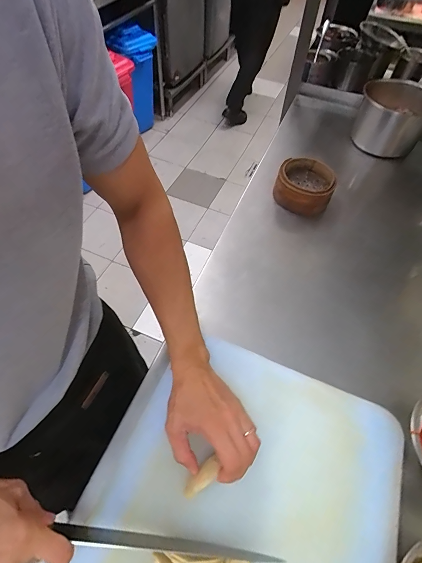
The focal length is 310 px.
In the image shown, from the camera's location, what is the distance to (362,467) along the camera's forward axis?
38.0 cm

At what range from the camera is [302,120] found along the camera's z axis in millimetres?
978

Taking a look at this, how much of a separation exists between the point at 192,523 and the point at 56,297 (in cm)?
32.0

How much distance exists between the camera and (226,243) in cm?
70.0

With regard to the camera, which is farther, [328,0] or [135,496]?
[328,0]

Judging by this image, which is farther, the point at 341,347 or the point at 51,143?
the point at 341,347

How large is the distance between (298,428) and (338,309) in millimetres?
272

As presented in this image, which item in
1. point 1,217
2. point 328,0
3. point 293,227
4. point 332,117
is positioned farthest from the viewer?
point 328,0

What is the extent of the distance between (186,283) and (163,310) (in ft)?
0.156

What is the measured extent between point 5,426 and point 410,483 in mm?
529

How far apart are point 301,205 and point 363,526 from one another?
56.9 cm

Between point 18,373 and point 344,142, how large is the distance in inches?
40.18

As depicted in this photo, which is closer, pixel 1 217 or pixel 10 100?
pixel 10 100

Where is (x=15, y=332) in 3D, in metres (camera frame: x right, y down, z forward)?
(-0.174, 0.045, 0.272)

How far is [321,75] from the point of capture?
112.2 cm

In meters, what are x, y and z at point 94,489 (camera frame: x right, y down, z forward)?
(-0.160, 0.286, 0.420)

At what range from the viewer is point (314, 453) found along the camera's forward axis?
0.403 meters

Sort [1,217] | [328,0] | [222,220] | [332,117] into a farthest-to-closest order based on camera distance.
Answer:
[222,220] → [328,0] → [332,117] → [1,217]

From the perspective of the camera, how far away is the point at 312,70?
105.5 cm

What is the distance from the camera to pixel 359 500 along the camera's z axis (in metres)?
0.362

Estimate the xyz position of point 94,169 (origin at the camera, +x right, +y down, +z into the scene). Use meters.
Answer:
(-0.113, -0.109, 0.297)

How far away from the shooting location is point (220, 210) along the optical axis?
6.424 ft

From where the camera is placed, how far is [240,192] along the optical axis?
2.016m
